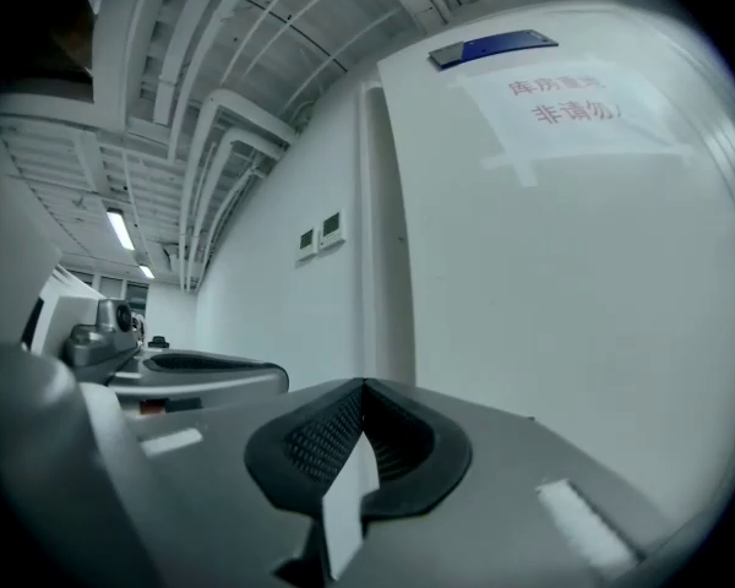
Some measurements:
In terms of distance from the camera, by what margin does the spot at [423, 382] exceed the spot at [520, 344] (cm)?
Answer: 4.6
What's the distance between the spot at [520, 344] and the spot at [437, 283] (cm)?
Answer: 10.5
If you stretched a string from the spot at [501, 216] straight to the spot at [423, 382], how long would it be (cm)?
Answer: 20.1
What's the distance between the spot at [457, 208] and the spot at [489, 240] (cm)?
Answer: 5.5
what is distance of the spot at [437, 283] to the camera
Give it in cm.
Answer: 20.0
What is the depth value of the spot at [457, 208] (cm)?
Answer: 19.4
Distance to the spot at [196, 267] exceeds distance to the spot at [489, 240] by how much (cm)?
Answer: 214.6
